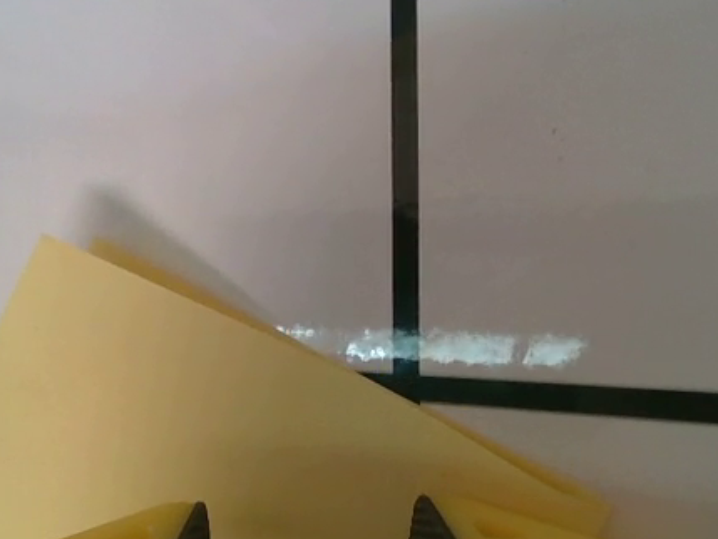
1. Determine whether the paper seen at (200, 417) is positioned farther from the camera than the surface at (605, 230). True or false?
True
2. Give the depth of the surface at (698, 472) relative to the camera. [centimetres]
8.2 centimetres
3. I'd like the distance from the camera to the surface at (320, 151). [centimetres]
10.1 centimetres
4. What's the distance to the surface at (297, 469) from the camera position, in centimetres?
10.1 centimetres
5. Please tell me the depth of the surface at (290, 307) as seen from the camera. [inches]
4.0 inches
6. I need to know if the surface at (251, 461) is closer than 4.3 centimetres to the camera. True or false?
False
